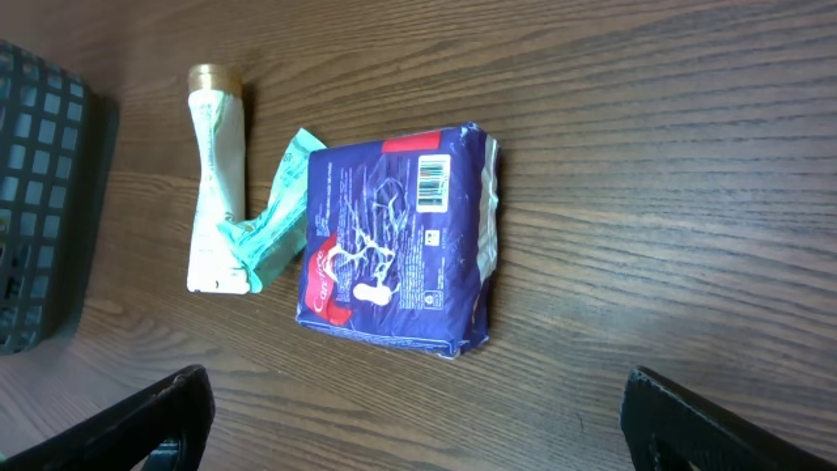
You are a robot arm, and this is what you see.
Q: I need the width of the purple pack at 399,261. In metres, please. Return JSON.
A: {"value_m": 0.124}
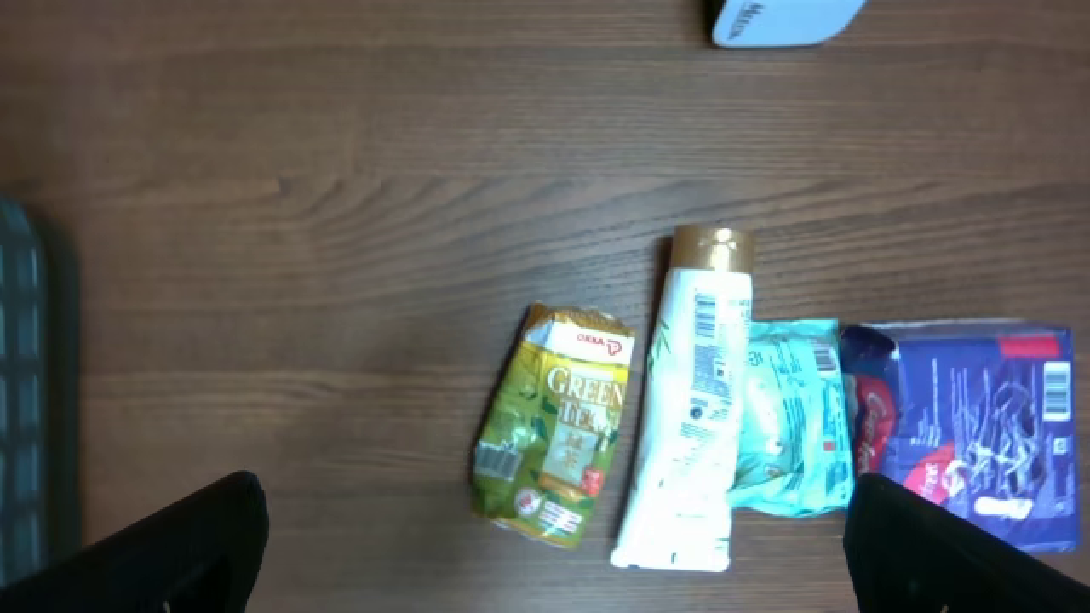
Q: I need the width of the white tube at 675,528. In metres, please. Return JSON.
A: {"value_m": 0.053}
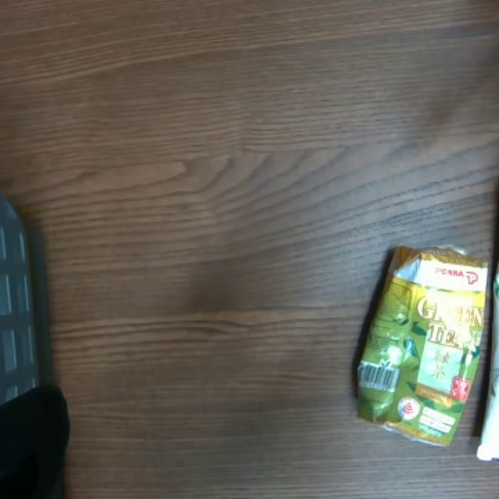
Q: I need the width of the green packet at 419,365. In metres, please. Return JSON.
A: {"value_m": 0.073}
